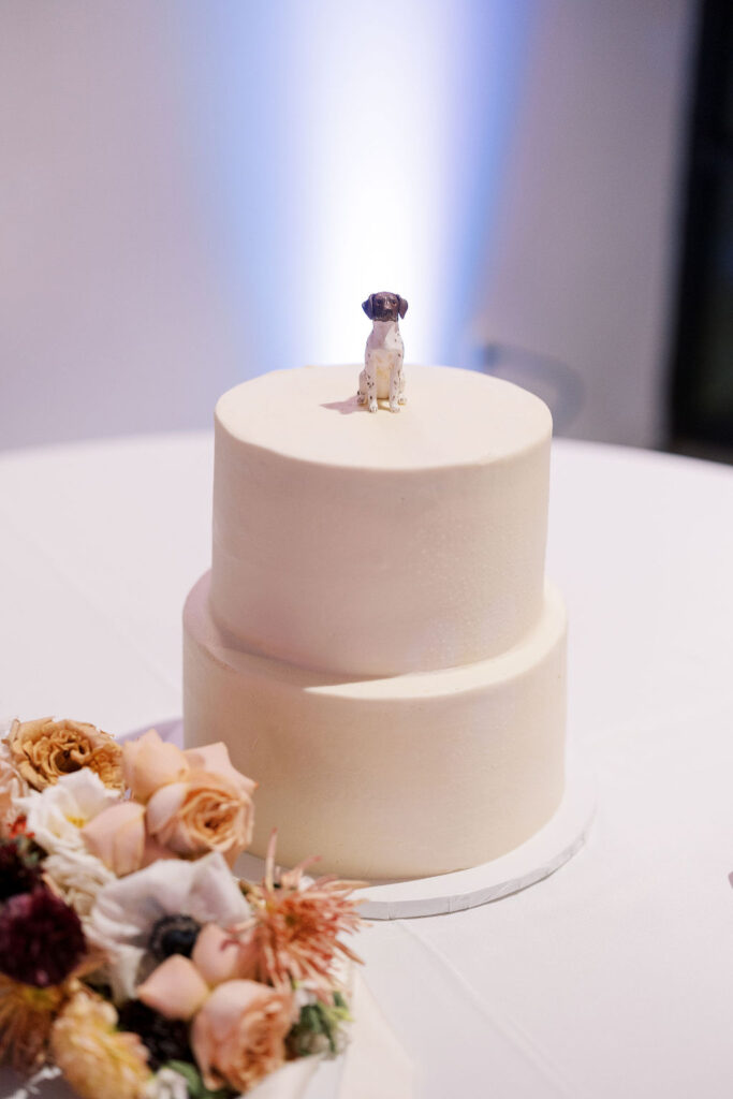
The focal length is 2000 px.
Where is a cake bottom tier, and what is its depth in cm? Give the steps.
Location: (384, 748)
Edge pixels: (184, 726), (562, 772)
Apparent span = √((562 - 184)² + (772 - 726)²) = 381 px
Actual span ≈ 20.0 cm
Depth = focal length × actual span / apparent span = 2000 × 20.0 / 381 = 105.0 cm
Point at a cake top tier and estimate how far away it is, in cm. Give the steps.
Location: (383, 436)
Edge pixels: (219, 412), (548, 422)
Apparent span = √((548 - 219)² + (422 - 412)²) = 329 px
Actual span ≈ 17.3 cm
Depth = focal length × actual span / apparent span = 2000 × 17.3 / 329 = 105.2 cm
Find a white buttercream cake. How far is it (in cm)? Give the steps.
Location: (381, 621)
Edge pixels: (355, 366), (404, 876)
Apparent span = √((404 - 355)² + (876 - 366)²) = 512 px
Actual span ≈ 26.6 cm
Depth = focal length × actual span / apparent span = 2000 × 26.6 / 512 = 103.9 cm
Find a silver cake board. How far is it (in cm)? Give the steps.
Location: (469, 879)
Edge pixels: (120, 737), (568, 860)
Apparent span = √((568 - 120)² + (860 - 737)²) = 465 px
Actual span ≈ 24.6 cm
Depth = focal length × actual span / apparent span = 2000 × 24.6 / 465 = 105.8 cm
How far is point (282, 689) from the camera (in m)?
1.026
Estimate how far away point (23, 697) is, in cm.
120.6
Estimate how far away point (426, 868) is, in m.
1.055
